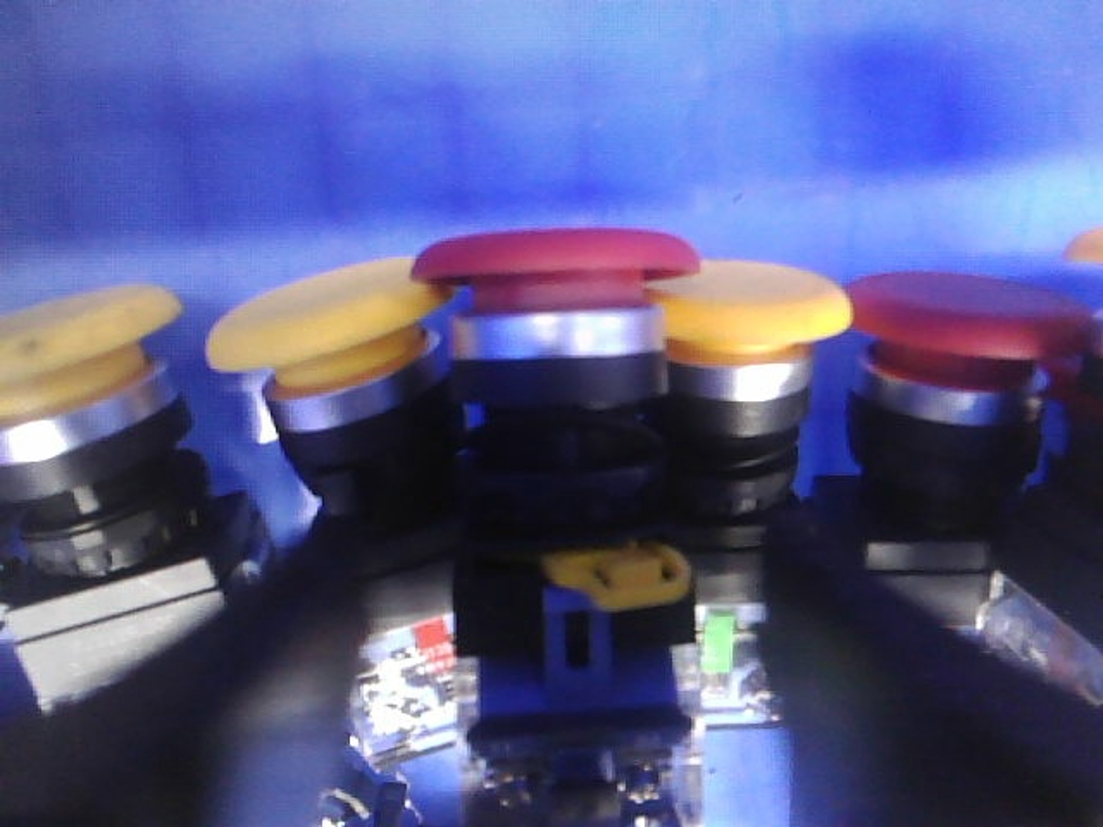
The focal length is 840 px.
Q1. Does a rightward nudge carry the yellow-orange button at pixel (335, 328) toward the centre or away from the centre of the image?
A1. toward the centre

Q2. If you swept your gaze across the photo from one side edge to the other, which edge, right or left, should you start from to reach the yellow-orange button at pixel (335, 328) as early as possible?
A2. left

